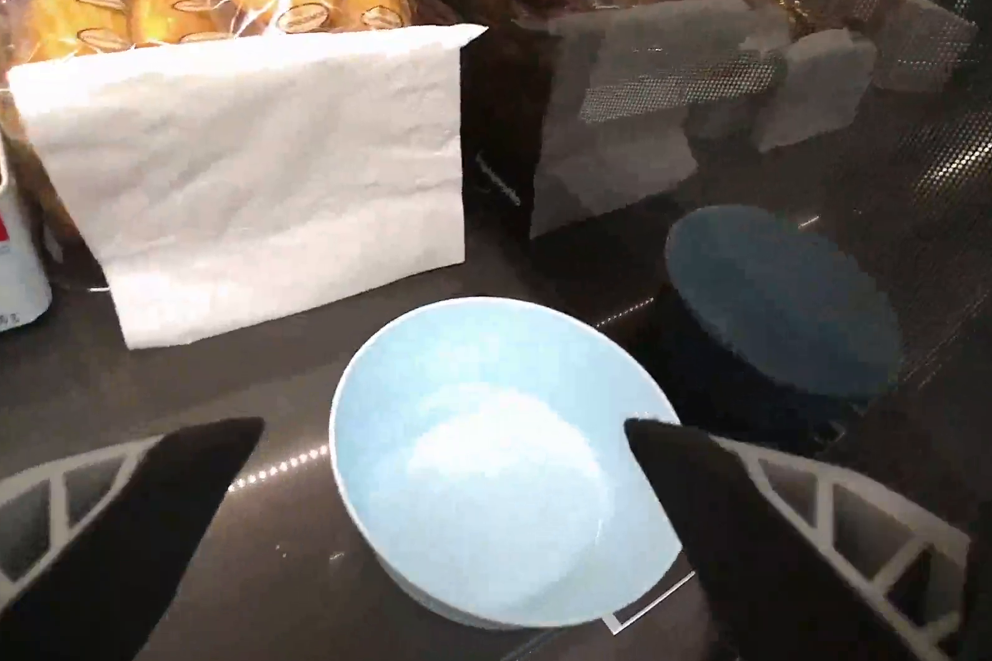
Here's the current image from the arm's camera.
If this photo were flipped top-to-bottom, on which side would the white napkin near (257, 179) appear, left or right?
left

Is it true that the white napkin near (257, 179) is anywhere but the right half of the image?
yes

